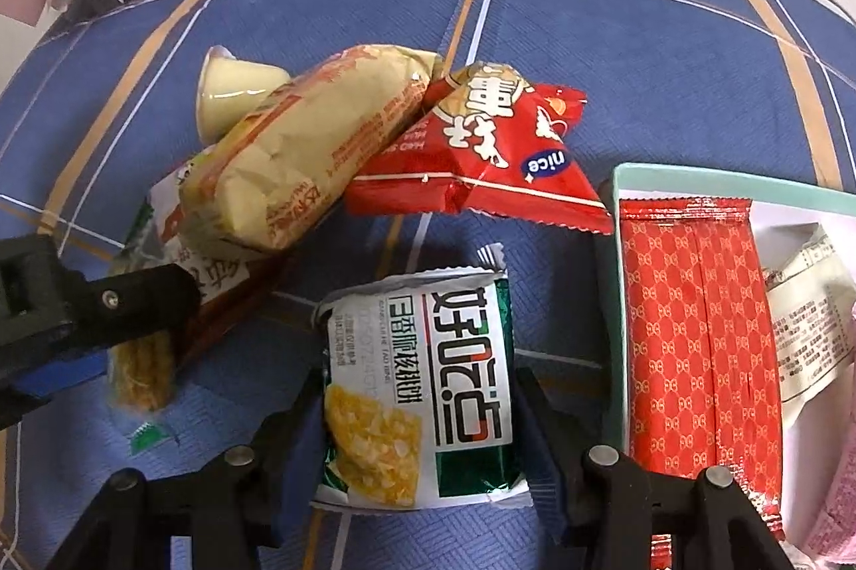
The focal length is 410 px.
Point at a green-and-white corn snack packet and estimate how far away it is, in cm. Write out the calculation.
Pixel: (423, 387)
Opposite edges: (324, 399), (510, 382)
Span in the image = √((510 − 324)² + (399 − 382)²) = 187 px
Physical span ≈ 4.8 cm
Distance = focal length × physical span ÷ span in the image = 410 × 4.8 ÷ 187 = 10.5 cm
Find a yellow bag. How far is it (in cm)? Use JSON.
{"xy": [303, 155], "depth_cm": 9.5}
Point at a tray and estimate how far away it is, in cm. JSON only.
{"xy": [762, 192], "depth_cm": 10.6}
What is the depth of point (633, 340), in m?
0.105
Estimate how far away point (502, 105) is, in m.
0.104
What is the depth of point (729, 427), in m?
0.086
